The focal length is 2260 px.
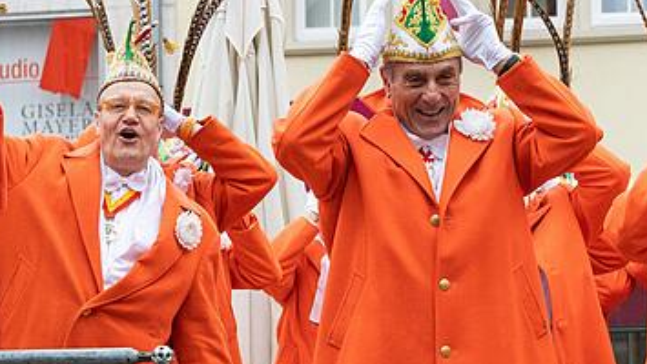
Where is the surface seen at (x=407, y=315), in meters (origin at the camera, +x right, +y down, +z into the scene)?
(0.24, 0.39, 6.60)

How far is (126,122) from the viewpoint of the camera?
7.42 m

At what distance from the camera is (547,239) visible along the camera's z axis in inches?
351

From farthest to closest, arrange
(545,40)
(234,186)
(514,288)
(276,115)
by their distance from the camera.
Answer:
(545,40), (276,115), (234,186), (514,288)

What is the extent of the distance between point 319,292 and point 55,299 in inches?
88.1

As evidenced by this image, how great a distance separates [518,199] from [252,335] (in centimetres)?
442

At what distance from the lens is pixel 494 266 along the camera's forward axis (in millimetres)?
6620

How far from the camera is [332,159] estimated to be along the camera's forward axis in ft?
22.0

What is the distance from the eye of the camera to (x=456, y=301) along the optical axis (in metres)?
6.57

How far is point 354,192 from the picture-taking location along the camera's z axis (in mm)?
6732

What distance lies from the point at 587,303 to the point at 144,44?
7.04 ft

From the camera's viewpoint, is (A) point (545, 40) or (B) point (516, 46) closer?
(B) point (516, 46)

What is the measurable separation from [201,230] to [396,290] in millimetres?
999

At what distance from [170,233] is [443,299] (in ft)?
3.67

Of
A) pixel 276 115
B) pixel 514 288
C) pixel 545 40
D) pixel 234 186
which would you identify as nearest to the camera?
pixel 514 288

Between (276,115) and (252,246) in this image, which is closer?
(252,246)

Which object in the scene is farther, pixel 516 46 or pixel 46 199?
pixel 516 46

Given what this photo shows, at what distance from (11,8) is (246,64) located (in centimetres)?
921

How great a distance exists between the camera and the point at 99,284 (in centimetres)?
721

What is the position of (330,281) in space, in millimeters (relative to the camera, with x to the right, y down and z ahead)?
(22, 295, 6732)

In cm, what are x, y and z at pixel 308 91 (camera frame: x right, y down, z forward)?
(-4, -27, 667)

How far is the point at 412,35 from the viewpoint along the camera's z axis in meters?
6.66

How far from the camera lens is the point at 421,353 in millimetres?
6593
